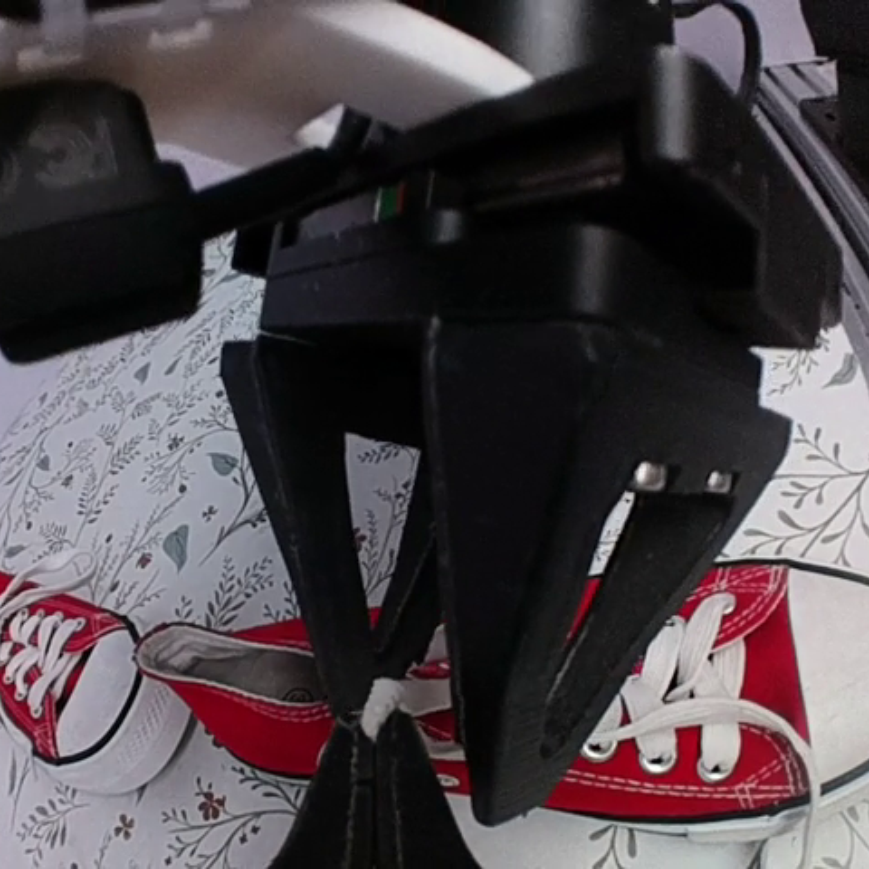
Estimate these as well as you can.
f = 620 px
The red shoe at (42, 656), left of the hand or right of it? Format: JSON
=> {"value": "left"}
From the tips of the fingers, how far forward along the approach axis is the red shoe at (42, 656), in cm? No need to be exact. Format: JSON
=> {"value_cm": 12}
